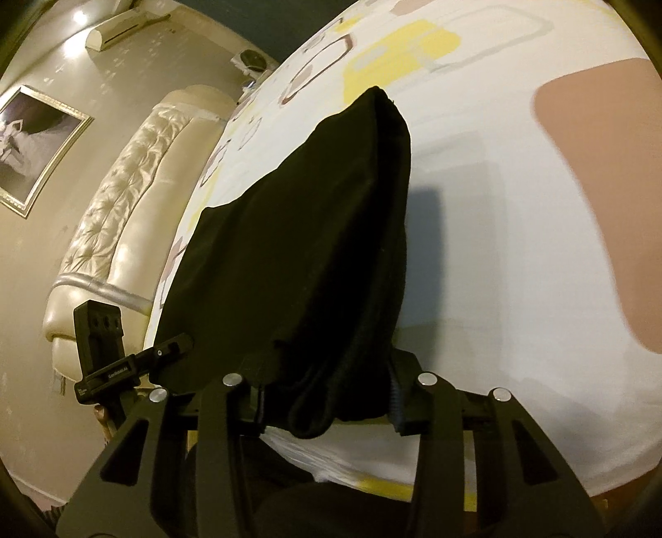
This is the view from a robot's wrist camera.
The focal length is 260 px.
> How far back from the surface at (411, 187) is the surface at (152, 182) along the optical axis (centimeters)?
89.3 cm.
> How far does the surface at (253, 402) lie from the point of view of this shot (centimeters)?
6.8 cm.
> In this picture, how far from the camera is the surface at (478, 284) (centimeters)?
The camera is 11.3 cm from the surface at (478, 284).
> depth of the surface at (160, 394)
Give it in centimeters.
I'd estimate 6.3 cm.
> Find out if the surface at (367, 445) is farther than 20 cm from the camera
nope
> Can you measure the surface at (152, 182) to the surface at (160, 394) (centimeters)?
Approximately 142.6 cm.
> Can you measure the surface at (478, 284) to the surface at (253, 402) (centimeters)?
11.2 cm
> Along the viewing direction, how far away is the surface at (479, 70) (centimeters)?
14.8 cm.
